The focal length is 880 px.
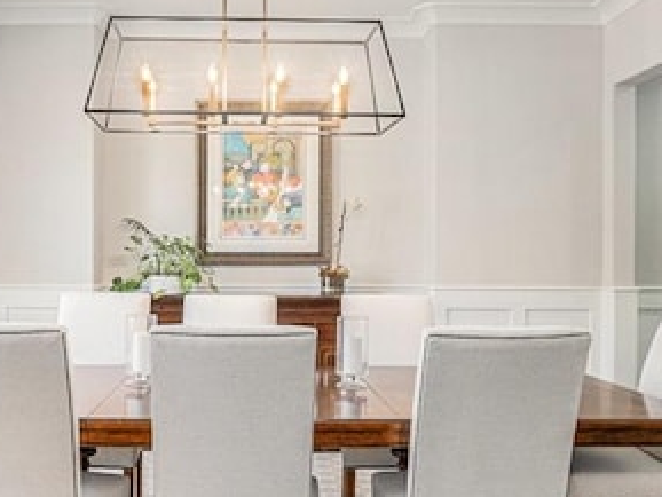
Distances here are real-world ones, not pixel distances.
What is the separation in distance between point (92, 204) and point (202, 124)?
2223 mm

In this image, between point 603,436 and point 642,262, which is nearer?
point 603,436

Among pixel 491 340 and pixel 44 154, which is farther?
pixel 44 154

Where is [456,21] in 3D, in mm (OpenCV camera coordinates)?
(748, -1366, 5402)

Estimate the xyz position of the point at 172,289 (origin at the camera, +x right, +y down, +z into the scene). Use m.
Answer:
(-0.94, 0.24, 5.14)

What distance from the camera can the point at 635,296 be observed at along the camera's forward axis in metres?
5.48

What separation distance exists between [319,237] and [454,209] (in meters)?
0.86

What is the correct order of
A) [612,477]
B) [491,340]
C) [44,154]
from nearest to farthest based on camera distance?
[491,340]
[612,477]
[44,154]

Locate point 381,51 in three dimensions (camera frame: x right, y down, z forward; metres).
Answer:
(0.31, -1.26, 5.71)

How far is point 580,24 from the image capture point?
18.0ft

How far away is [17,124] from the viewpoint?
525 centimetres

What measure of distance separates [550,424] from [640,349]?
11.6ft

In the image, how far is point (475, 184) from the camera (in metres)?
5.41

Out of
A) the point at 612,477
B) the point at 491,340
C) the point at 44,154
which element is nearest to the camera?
the point at 491,340

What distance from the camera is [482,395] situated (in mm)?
2243

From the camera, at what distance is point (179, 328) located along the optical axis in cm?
210

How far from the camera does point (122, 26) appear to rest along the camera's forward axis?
5489mm

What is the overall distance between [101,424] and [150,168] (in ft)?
11.5

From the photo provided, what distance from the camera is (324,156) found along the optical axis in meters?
5.60

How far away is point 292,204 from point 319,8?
122 centimetres

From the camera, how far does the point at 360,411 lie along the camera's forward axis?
98.5 inches

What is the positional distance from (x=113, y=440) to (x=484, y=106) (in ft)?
12.3

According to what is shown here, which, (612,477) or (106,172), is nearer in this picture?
(612,477)
